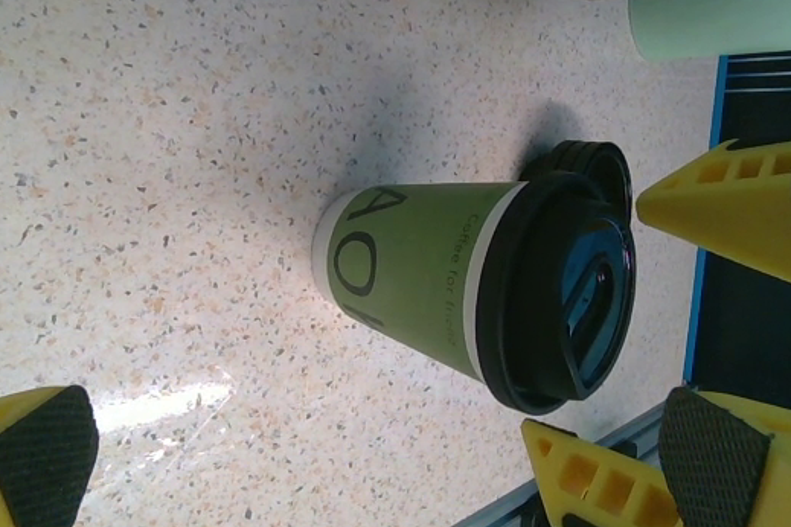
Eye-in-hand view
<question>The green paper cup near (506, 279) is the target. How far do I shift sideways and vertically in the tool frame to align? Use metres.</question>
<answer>Move the gripper 0.041 metres to the right and 0.034 metres down.</answer>
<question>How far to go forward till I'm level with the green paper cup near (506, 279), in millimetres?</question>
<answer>89 millimetres more.</answer>
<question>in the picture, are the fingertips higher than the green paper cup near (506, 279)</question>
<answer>No.</answer>
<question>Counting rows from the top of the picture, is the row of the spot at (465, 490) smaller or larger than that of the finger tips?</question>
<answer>The row number is larger for the spot at (465, 490).</answer>
